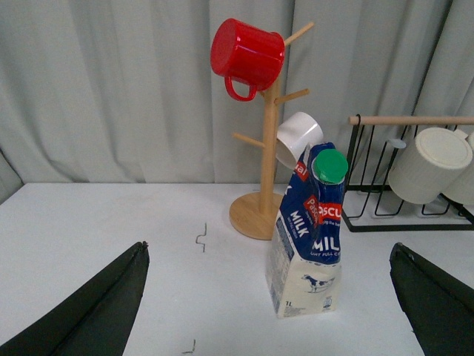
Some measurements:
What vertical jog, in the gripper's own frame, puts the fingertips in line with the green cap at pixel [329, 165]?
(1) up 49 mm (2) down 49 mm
(2)
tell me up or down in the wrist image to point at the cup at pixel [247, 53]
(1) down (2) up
(2)
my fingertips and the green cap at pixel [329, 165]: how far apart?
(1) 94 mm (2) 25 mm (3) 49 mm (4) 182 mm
(4)
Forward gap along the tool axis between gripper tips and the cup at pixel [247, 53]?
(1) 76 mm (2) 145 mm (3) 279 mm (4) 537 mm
(3)
